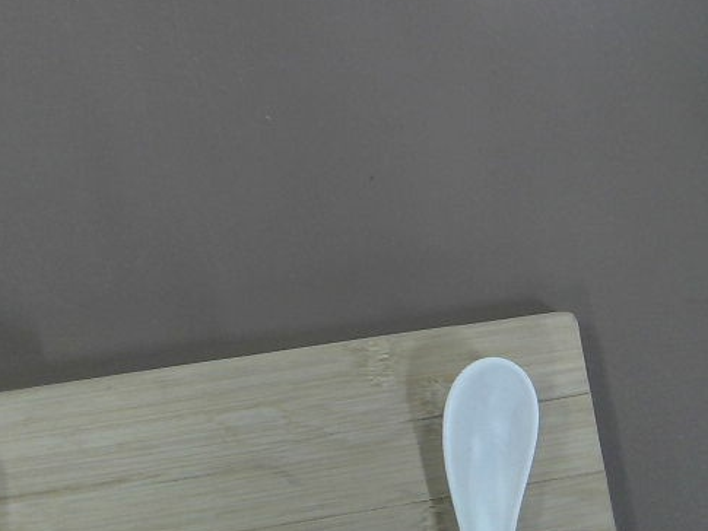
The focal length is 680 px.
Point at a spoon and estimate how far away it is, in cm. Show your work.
Position in the image: (492, 407)
Edge pixels: (445, 459), (532, 459)
Apparent size = 532 - 445 = 87 px
Real size: about 3.3 cm
Depth = focal length * real size / apparent size = 680 * 3.3 / 87 = 25.8 cm
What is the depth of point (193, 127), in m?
0.297
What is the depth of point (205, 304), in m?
0.285
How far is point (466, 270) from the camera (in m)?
0.297
